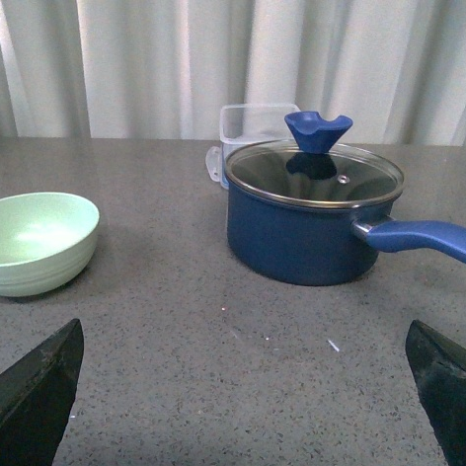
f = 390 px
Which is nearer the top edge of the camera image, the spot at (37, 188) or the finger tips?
the spot at (37, 188)

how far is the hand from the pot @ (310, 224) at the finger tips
approx. 24.5 cm

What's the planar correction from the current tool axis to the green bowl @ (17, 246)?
left by 20.2 cm, then down by 13.6 cm

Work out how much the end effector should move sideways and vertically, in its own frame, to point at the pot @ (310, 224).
right by 8.0 cm, then down by 8.3 cm

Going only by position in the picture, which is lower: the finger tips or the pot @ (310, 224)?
the finger tips

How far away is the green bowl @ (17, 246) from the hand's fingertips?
approx. 36.4 cm

